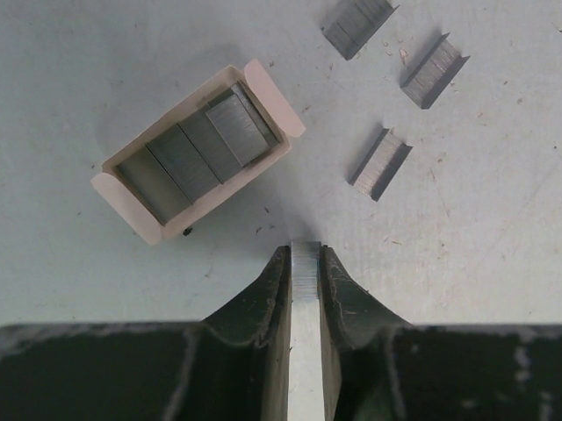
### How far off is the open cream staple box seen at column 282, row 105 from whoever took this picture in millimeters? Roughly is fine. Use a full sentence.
The camera depth at the open cream staple box seen at column 282, row 105 is 125 millimeters.

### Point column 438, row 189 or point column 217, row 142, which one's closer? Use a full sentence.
In this photo, of point column 217, row 142 and point column 438, row 189, the one closer to the camera is point column 217, row 142.

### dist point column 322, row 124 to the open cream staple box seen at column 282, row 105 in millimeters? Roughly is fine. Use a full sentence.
Measured point to point, point column 322, row 124 and the open cream staple box seen at column 282, row 105 are 24 millimeters apart.

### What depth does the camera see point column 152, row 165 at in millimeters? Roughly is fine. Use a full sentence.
The photo places point column 152, row 165 at a depth of 132 millimeters.

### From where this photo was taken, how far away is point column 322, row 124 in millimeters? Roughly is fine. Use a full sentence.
The camera depth at point column 322, row 124 is 143 millimeters.

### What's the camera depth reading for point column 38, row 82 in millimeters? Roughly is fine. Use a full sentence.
The camera is separated from point column 38, row 82 by 128 millimeters.

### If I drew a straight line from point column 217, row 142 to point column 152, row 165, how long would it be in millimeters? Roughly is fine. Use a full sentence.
Between point column 217, row 142 and point column 152, row 165, the distance is 23 millimeters.

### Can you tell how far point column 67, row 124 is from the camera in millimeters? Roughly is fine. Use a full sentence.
Point column 67, row 124 is at a depth of 132 millimeters.

